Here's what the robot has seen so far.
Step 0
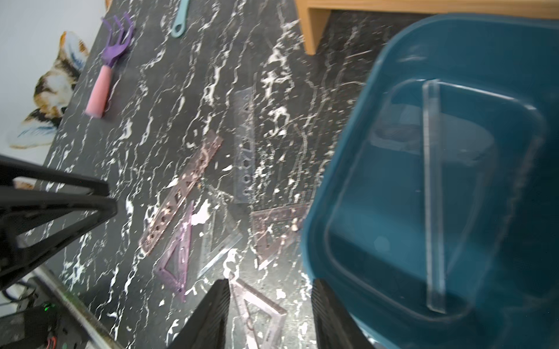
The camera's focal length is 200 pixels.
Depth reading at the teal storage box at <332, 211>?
Its depth is about 8.8 in.
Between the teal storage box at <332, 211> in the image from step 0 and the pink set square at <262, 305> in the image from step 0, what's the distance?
Straight line: 5.3 in.
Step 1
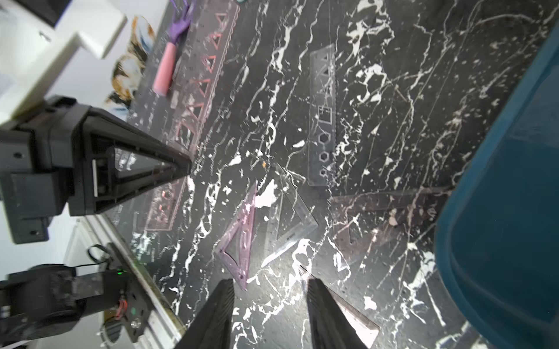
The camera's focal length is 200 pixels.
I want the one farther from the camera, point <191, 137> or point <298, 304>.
Looks like point <191, 137>.
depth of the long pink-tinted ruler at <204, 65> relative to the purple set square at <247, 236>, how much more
4.2 in, approximately.
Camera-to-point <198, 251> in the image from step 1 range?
It's roughly 11.6 in from the lens.
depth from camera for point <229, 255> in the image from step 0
Close to 10.2 in.
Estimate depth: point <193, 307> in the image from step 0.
Roughly 10.2 in.
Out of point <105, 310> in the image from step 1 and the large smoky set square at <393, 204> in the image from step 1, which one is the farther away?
Point <105, 310> in the image from step 1 is farther.
